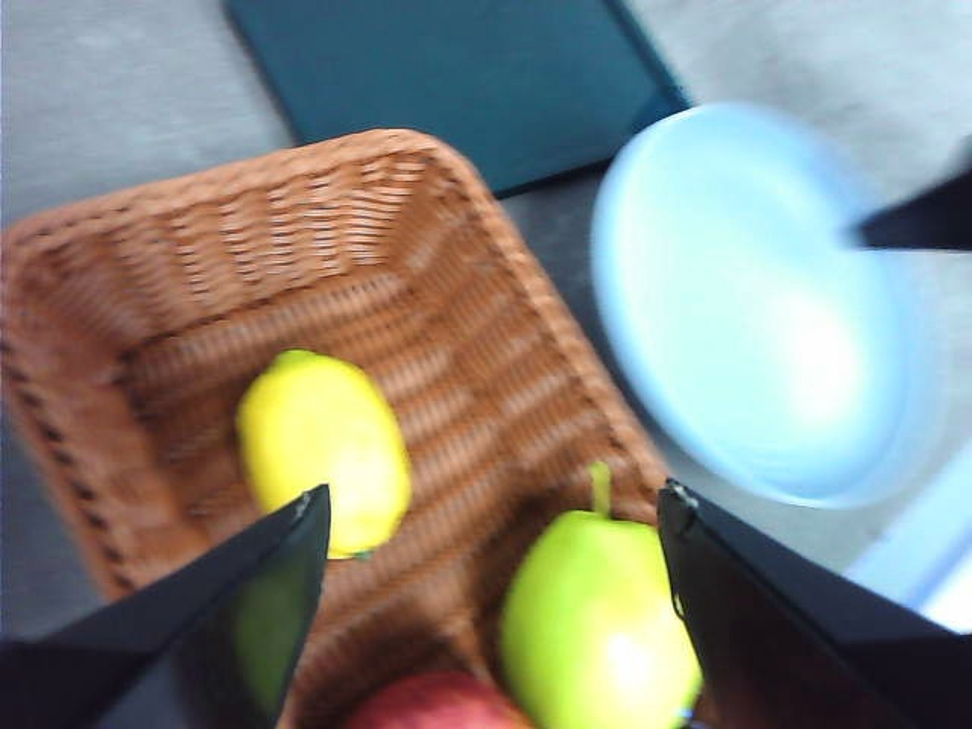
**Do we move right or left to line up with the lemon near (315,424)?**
Left

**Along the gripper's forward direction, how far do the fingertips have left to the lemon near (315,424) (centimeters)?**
10.6 centimeters

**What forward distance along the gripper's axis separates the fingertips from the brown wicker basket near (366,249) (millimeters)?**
213 millimeters

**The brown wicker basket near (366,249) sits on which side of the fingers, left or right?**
Left

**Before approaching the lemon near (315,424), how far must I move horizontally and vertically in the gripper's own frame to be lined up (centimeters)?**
Left: 6.4 centimeters / down: 3.3 centimeters

